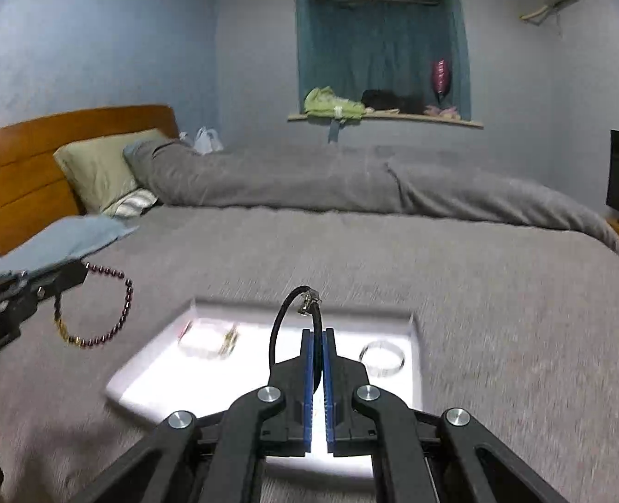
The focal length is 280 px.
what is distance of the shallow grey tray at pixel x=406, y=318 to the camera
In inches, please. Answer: Around 11.6 inches.
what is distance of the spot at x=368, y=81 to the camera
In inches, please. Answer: Around 96.1 inches.
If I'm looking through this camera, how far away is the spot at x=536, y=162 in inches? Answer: Around 70.1 inches.
